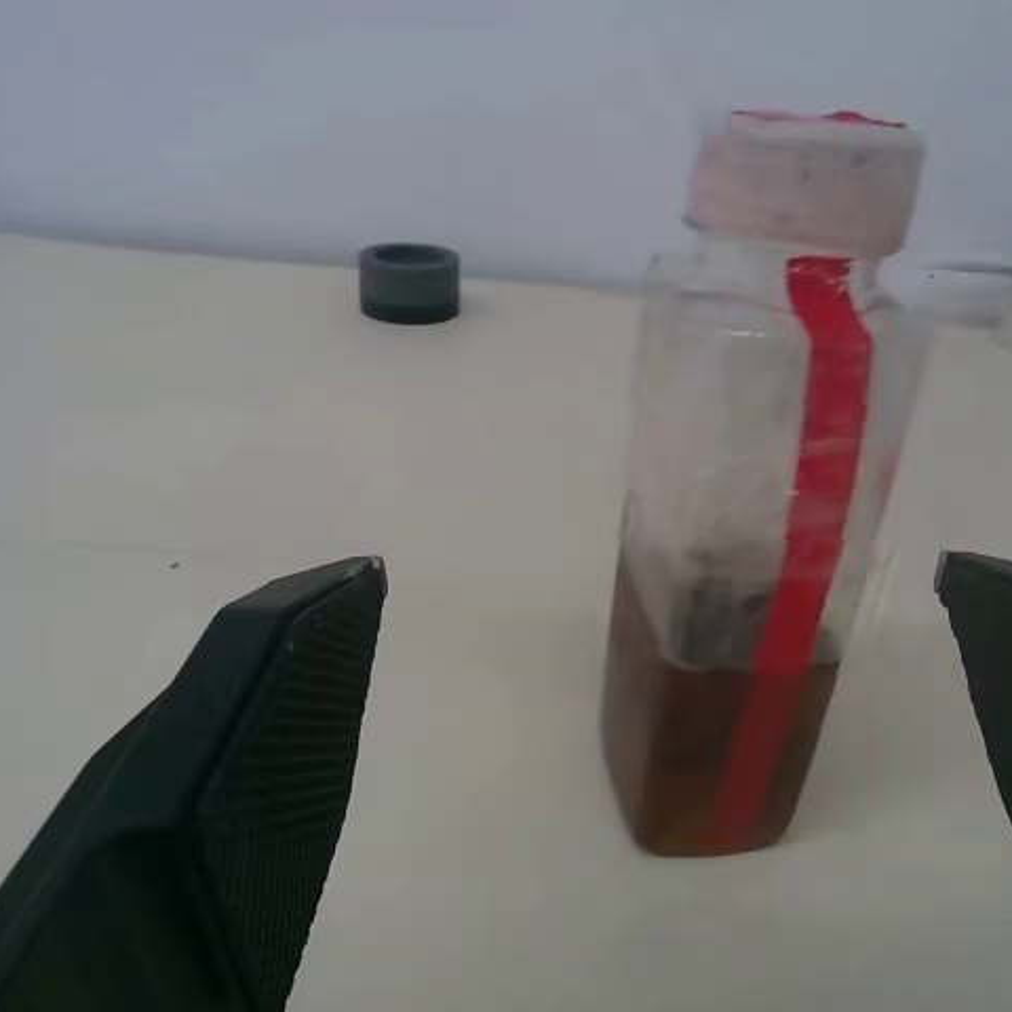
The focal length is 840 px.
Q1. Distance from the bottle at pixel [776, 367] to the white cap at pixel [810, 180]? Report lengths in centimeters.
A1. About 3 cm, straight-line.

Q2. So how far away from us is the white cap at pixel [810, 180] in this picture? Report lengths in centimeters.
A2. I'd say 13 cm.

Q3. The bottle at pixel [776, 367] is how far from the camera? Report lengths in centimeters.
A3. It's 14 cm away.

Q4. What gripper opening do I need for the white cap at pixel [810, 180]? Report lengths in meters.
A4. About 0.02 m across.

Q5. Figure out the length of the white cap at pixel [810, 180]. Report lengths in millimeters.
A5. It's about 36 mm long.

